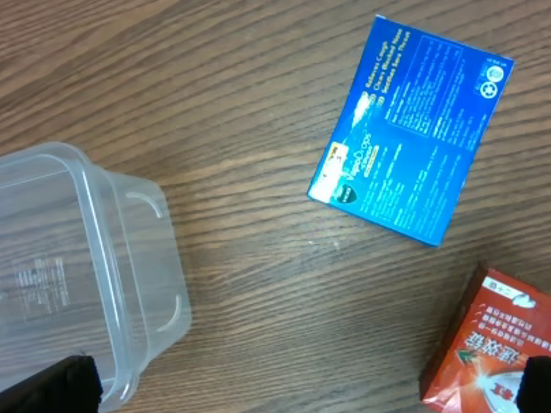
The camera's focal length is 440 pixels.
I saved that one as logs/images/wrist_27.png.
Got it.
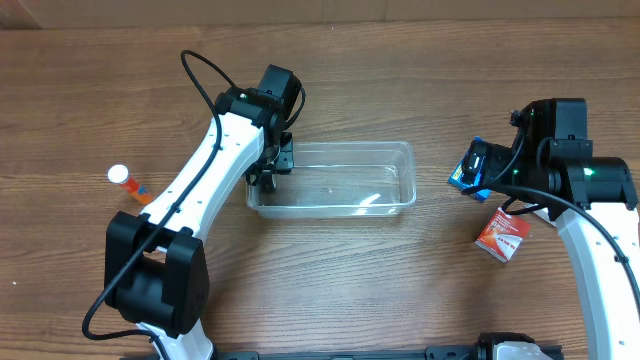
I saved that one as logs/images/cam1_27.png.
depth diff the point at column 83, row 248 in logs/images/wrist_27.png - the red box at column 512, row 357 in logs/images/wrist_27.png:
10cm.
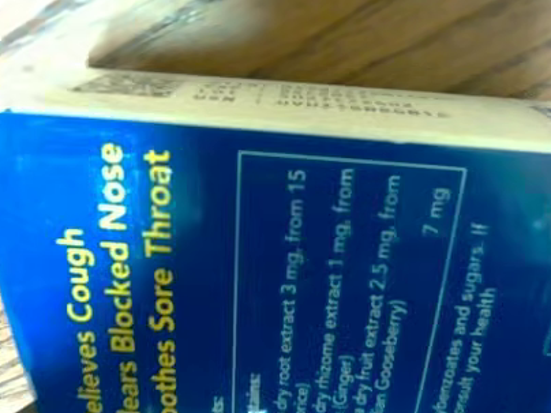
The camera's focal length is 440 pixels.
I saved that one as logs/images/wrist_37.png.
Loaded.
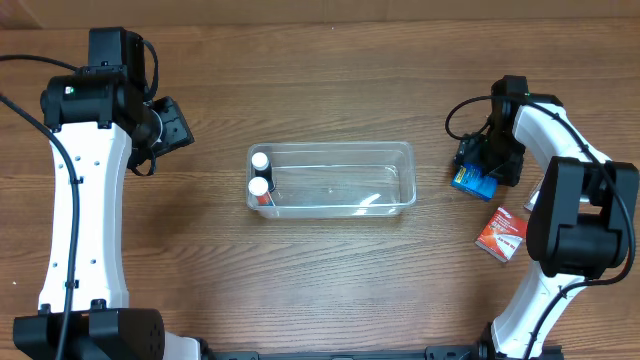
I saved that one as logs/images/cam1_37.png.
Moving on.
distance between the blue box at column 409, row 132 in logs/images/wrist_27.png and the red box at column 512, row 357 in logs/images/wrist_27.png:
14cm.
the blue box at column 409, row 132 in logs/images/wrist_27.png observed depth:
25cm.
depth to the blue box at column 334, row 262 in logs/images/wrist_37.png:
5cm.
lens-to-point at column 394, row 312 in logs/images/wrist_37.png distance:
5cm.
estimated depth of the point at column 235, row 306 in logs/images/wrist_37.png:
5cm.
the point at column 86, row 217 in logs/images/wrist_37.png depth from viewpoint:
5cm.
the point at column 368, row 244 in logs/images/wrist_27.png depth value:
28cm.
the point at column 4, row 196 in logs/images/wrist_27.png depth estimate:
35cm.
